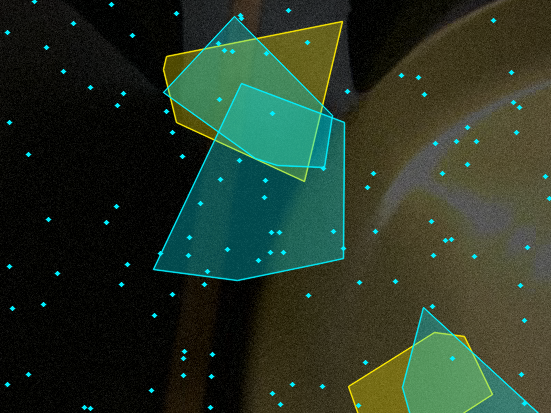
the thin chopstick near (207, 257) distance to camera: 92 mm.
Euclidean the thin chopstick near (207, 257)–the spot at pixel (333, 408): 39 mm.
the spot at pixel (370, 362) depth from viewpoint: 89 mm.
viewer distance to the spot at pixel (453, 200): 96 mm.
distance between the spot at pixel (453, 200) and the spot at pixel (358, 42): 39 mm.
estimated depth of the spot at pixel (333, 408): 86 mm.
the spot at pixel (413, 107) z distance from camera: 99 mm.
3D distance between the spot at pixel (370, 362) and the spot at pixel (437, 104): 58 mm.
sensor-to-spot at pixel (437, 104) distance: 100 mm.
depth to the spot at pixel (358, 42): 85 mm.
